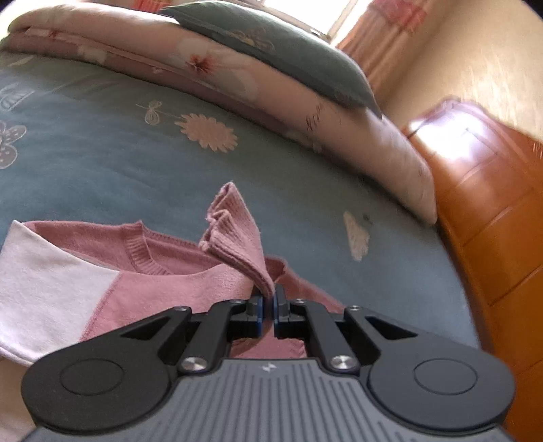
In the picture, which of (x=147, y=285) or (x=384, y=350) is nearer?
(x=384, y=350)

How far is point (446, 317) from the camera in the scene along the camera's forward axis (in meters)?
0.49

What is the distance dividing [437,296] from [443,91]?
1487mm

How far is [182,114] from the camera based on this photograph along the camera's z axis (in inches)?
20.57

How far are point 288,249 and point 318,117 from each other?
40.9 cm

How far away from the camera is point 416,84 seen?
4.978 feet

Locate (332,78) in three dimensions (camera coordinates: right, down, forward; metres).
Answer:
(0.181, -0.418, 0.602)

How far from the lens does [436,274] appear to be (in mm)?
613

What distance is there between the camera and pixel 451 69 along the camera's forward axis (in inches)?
45.26

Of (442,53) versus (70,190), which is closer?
(70,190)

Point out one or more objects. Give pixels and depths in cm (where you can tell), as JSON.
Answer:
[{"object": "folded floral quilt", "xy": [237, 88], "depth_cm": 57.8}, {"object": "wooden cabinet", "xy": [492, 221]}, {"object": "grey-green pillow", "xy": [271, 44], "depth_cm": 56.4}]

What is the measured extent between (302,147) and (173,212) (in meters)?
0.48

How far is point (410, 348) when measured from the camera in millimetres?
60

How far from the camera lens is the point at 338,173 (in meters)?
0.71

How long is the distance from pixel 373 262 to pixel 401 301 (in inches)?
4.04

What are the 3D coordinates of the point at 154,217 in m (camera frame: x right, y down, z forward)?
(-0.151, -0.013, 0.312)

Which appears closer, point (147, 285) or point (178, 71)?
point (147, 285)

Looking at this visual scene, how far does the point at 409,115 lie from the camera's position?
60.22 inches
